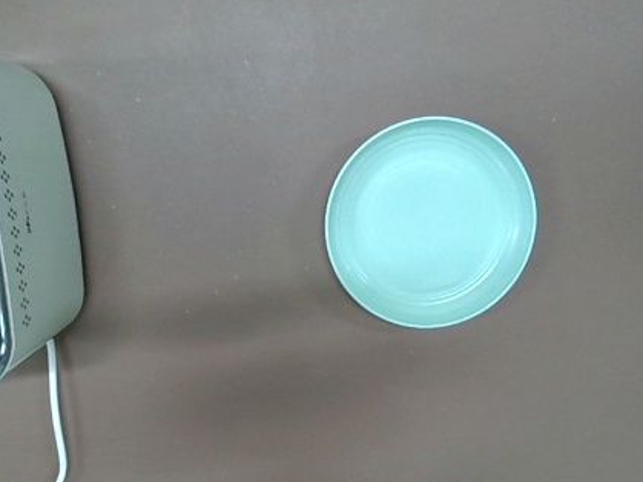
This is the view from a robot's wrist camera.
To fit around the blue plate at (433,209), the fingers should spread 19.8 cm.
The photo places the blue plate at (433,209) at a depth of 57.2 cm.
